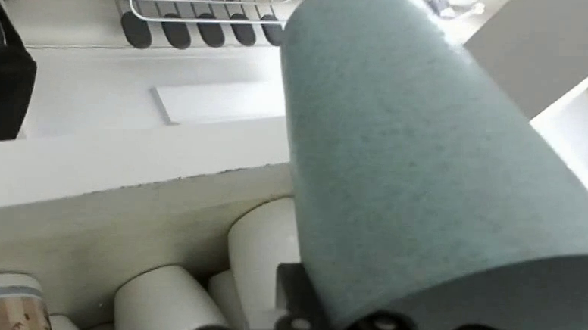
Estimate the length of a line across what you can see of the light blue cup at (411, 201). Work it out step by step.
Physical size: about 7.0 cm
Edge pixels: (314, 285), (518, 109)
Apparent size = sqrt((518 - 314)^2 + (285 - 109)^2) = 269 px
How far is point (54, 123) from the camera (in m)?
0.70
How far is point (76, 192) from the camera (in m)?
0.29
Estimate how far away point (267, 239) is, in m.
0.40
